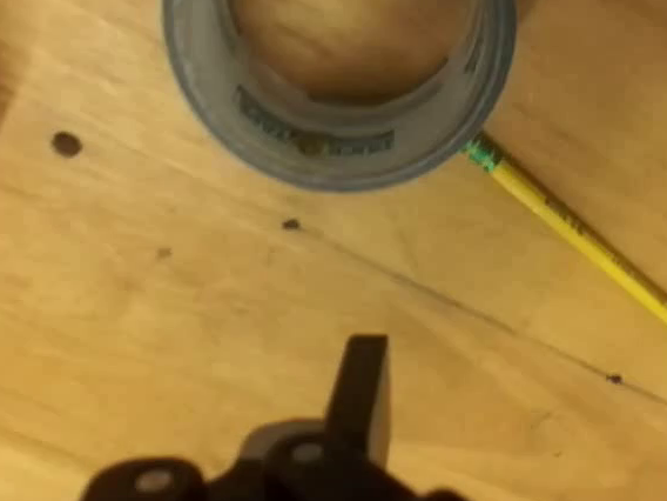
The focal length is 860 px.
The spot at pixel 263,61 sits 27.9 centimeters from the camera.
The distance separating the spot at pixel 482,407 and the spot at pixel 358,238 is roughly 9.5 centimeters.
The distance between the camera and the spot at pixel 617,137 comes out to 28.2 centimeters.
Relative to the camera, the spot at pixel 120,372 sits at a depth of 35.2 centimeters.
The picture puts the spot at pixel 172,138 at a depth of 29.7 centimeters.
